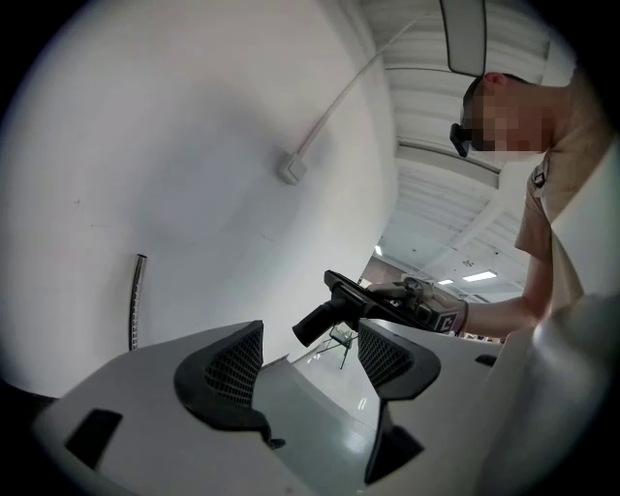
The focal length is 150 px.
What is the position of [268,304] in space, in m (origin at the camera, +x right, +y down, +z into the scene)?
(-0.213, 0.303, 0.733)

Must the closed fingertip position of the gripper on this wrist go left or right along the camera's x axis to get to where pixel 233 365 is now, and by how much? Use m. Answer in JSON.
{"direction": "left", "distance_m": 0.045}

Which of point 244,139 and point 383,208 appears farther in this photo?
point 383,208

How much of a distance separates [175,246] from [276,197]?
36.7 centimetres

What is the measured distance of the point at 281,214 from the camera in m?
0.57

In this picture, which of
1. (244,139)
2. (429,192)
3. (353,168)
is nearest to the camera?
(244,139)

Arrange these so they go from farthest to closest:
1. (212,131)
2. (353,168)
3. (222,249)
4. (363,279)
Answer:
(363,279) > (353,168) > (222,249) > (212,131)

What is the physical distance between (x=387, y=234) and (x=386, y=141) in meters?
3.22

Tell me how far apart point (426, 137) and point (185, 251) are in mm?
2014

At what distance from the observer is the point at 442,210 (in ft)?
5.77

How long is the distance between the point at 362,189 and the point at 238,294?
3.464 feet

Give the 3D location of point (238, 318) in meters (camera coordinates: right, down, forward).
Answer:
(-0.324, 0.327, 0.602)

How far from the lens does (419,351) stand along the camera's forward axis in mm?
46

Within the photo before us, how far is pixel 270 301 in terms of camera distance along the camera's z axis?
2.416 feet

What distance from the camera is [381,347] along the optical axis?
66 millimetres

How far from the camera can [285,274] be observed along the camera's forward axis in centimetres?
74.2

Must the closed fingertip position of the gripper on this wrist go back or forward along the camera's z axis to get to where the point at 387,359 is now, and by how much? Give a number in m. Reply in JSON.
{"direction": "back", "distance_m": 0.051}

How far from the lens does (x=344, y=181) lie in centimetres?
81.0

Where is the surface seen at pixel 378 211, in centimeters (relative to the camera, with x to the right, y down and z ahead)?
(78.3, -40.8, 154.2)

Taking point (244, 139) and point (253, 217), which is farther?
point (253, 217)

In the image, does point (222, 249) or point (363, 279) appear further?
point (363, 279)

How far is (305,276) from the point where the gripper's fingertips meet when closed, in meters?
0.80

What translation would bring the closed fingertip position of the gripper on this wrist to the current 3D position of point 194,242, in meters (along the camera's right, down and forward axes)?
(-0.340, -0.068, 0.251)

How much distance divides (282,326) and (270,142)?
1042mm

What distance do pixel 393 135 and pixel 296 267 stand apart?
1.59m

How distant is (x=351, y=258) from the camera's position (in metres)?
1.43

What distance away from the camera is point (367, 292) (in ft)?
0.84
